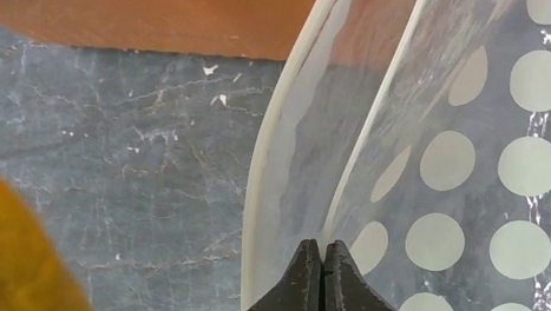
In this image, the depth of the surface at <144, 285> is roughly 34.1 centimetres.
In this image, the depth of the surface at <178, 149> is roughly 35.6 centimetres.
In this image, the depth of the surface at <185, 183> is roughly 34.8 centimetres.
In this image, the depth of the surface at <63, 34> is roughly 36.2 centimetres.
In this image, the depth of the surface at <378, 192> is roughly 27.2 centimetres.
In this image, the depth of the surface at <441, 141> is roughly 27.5 centimetres.
